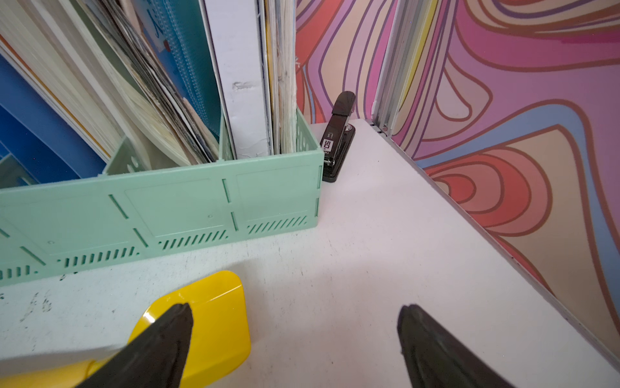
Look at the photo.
> If a grasp were aimed at the exact centre of this view, on which side of the yellow shovel near (x=214, y=296) would the gripper close, left or right?
Right
> Counting pixel columns from the left edge, does the yellow shovel near (x=214, y=296) come before the middle column?
Yes
